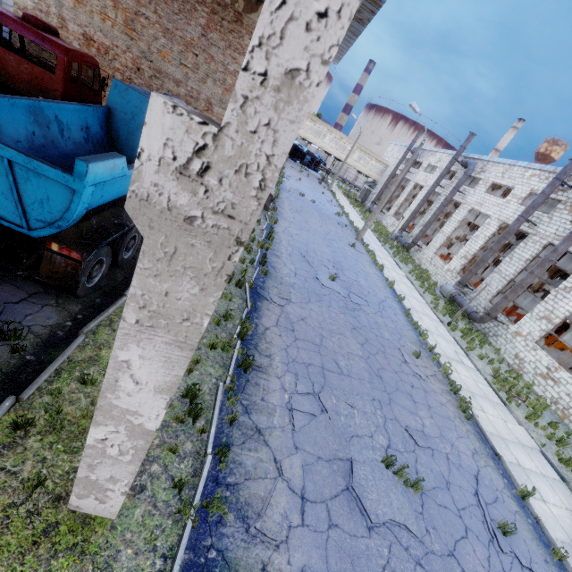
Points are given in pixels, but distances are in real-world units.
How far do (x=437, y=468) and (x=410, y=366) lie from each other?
403cm

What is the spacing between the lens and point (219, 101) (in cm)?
1310

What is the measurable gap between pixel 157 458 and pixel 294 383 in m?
3.59

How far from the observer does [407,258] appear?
26.8m

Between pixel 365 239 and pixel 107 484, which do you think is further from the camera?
pixel 365 239

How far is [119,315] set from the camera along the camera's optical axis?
6.44 meters

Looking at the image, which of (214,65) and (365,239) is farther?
(365,239)

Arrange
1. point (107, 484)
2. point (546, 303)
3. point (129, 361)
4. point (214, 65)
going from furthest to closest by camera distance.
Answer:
1. point (546, 303)
2. point (214, 65)
3. point (107, 484)
4. point (129, 361)

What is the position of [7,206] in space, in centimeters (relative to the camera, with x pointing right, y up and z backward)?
(-443, 127, -455)

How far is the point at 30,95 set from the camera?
984cm

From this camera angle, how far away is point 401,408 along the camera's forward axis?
8656mm

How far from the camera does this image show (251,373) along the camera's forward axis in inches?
273

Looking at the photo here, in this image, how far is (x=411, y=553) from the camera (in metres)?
5.28

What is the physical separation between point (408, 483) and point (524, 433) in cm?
804

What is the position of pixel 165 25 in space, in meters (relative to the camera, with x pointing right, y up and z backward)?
(-4.97, 10.78, -11.84)

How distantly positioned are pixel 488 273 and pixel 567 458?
33.6 m

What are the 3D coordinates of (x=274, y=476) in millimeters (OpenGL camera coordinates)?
(-204, -3477, -5211)

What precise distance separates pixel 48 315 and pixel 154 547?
4.52 m

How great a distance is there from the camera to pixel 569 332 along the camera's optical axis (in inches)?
1075

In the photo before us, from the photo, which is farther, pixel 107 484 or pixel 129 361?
pixel 107 484

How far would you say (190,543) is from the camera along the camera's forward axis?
3.94 m

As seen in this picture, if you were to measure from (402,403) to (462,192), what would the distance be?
87.3ft

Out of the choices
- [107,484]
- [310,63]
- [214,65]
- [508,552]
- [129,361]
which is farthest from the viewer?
[214,65]
